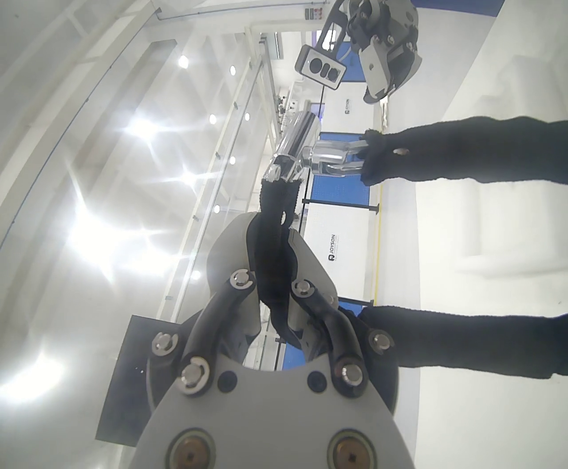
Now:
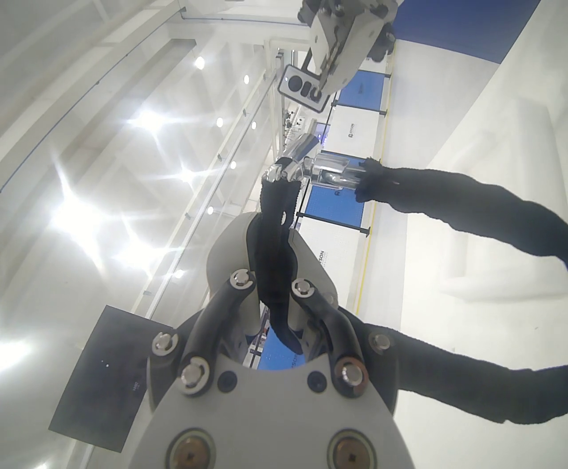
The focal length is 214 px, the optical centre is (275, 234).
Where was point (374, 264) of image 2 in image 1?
[388, 241]
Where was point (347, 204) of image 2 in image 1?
[353, 185]
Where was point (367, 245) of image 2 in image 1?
[378, 223]
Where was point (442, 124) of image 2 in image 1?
[442, 86]
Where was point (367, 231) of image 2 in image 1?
[376, 208]
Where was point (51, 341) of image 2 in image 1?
[86, 355]
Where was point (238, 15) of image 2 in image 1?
[215, 6]
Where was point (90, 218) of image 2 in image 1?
[103, 234]
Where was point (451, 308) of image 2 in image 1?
[470, 285]
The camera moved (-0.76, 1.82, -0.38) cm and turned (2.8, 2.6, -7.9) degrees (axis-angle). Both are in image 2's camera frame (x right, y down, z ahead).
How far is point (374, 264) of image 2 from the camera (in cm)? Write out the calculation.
Match in image 1: (388, 241)
Lens distortion: small
Without the rotation = (388, 241) rotated by (-2.8, -2.6, 7.9) degrees = (374, 266)
Parallax in y = 266 - 264 = 2 px, too small to triangulate
Depth ~ 273.6 cm
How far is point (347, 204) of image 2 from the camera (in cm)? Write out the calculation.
Match in image 1: (353, 185)
Lens distortion: small
Without the rotation = (353, 185) rotated by (-2.8, -2.6, 7.9) degrees = (347, 207)
Parallax in y = 207 - 204 = 3 px, too small to triangulate
Depth ~ 349.6 cm
